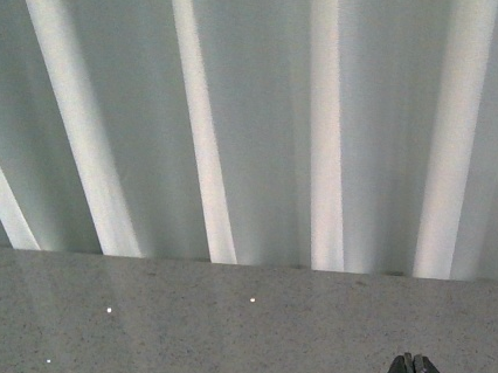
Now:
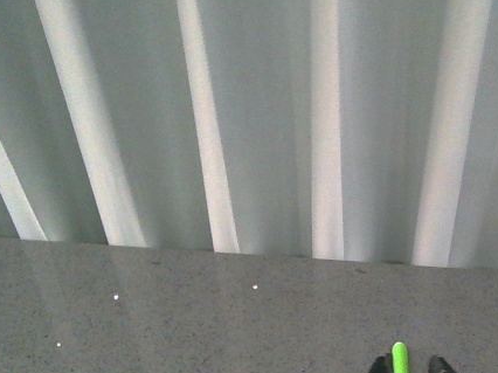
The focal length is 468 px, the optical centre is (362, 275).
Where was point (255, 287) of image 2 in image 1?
[252, 299]
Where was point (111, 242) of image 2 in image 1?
[106, 252]
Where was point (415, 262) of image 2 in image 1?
[416, 274]
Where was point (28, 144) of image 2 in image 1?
[20, 151]
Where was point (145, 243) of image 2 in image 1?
[140, 253]
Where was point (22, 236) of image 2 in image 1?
[15, 246]
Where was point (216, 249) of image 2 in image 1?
[213, 260]
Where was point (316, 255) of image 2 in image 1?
[315, 266]
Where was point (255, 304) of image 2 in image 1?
[252, 318]
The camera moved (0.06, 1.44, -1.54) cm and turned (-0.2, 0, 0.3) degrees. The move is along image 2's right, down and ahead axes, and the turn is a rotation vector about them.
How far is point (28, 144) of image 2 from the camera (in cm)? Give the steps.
Same point in image 1: (20, 151)
Lens distortion: small
Corrected for the turn = (20, 151) rotated by (0.2, 0, -0.3) degrees = (19, 151)
Shift in x = 19 − 28 = -9 px, too small to triangulate
Depth by eye ≈ 61.9 cm
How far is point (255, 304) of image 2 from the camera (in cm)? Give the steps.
Same point in image 1: (252, 318)
Lens distortion: small
Corrected for the turn = (252, 318) rotated by (0.2, 0, -0.3) degrees = (252, 317)
Shift in y = 317 − 304 = 13 px
Pixels from centre = 317 − 275 = 42 px
Depth = (focal length × move down − pixels from centre × move ahead) / shift = (468 × 1.44 − 42 × (-1.54)) / 13 = (673.92 − (-64.68)) / 13 = 738.6 / 13 = 56.8 cm
